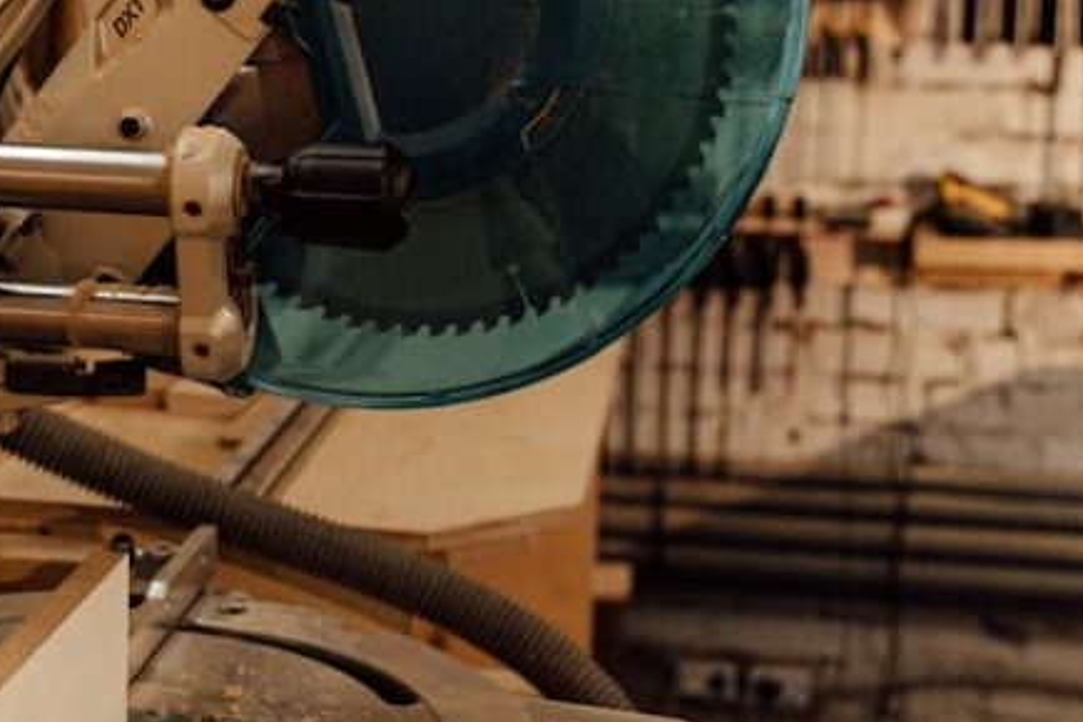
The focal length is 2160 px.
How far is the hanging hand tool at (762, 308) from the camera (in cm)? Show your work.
Edge pixels: (755, 206), (764, 383)
True span across the line of sight ≈ 33.7 cm
Span in the image = √((764 − 755)² + (383 − 206)²) = 177 px
Distance = focal length × true span ÷ span in the image = 2160 × 33.7 ÷ 177 = 411.3 cm
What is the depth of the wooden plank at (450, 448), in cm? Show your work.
Edge pixels: (281, 500), (608, 423)
True span across the line of sight ≈ 35.0 cm
Span in the image = √((608 − 281)² + (500 − 423)²) = 336 px
Distance = focal length × true span ÷ span in the image = 2160 × 35.0 ÷ 336 = 225.0 cm
